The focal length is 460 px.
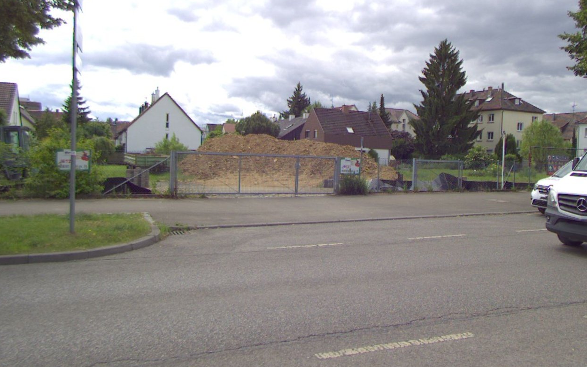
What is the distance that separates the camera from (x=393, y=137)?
79.1m

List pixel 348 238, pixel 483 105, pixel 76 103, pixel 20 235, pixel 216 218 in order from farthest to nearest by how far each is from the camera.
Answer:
1. pixel 483 105
2. pixel 76 103
3. pixel 216 218
4. pixel 348 238
5. pixel 20 235

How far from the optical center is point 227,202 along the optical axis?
43.1 ft

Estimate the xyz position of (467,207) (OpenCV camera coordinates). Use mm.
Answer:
(5143, 679, 13596)

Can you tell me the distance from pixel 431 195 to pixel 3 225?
1260cm

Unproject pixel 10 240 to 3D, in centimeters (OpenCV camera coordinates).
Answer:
(-418, 80, 700)

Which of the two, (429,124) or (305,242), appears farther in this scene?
(429,124)

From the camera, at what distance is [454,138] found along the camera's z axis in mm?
70885

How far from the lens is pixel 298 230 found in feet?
31.5

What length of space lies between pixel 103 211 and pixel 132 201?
6.05 ft

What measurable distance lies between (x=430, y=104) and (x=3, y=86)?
2300 inches

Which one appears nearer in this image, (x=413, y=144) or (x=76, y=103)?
(x=76, y=103)

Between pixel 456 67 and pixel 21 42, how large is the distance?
70.4 metres

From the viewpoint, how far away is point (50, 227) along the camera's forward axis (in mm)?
8236

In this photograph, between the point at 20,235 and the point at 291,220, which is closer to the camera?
the point at 20,235

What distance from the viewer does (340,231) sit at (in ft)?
31.1

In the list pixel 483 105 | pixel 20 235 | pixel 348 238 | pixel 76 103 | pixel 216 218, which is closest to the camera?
pixel 20 235

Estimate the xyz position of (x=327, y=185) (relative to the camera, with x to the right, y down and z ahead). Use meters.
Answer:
(1.48, 0.08, 19.93)

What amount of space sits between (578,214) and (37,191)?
12852 mm

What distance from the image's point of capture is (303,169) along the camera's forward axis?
2865cm

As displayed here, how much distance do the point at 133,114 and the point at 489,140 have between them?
2176 inches

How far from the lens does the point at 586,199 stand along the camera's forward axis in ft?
26.7

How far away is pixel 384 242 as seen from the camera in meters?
8.43
